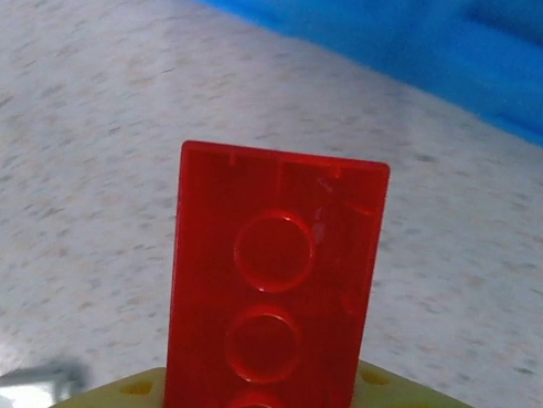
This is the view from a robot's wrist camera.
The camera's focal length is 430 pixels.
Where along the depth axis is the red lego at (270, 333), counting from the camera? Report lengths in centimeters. 6.6 cm.
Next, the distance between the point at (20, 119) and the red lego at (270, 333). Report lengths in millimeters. About 199 mm.
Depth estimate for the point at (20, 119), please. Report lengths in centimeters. 20.8 cm from the camera.
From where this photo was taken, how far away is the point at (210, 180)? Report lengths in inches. Its depth is about 2.5 in.
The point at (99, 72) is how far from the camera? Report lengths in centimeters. 21.0 cm or so.
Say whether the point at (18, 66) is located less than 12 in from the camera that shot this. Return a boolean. true
